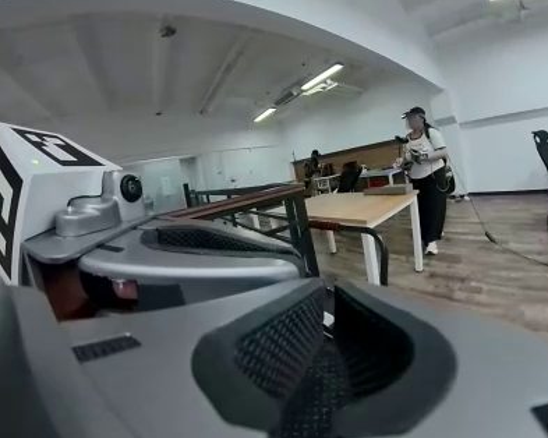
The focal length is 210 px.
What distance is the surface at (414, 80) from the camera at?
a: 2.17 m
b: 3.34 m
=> a
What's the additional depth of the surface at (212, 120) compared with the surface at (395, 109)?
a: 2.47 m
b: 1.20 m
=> a
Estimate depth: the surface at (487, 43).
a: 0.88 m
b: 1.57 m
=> b
